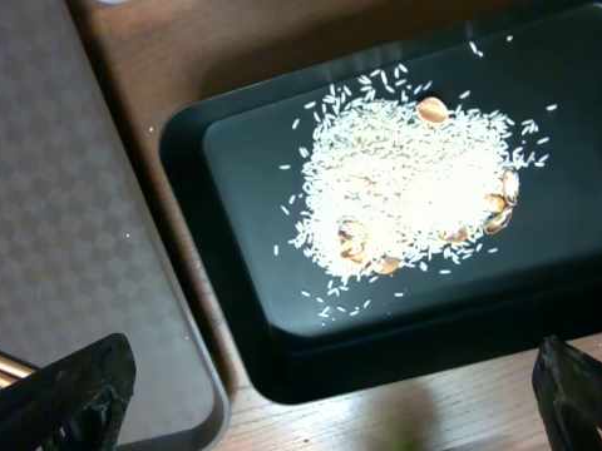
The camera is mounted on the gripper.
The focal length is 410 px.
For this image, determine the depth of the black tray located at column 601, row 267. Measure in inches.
10.3
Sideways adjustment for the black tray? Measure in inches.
6.9 to the right
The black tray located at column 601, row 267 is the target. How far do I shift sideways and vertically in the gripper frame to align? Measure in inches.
6.9 to the right, 2.5 down
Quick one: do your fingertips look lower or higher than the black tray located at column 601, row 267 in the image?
lower
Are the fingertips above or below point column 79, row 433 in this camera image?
above
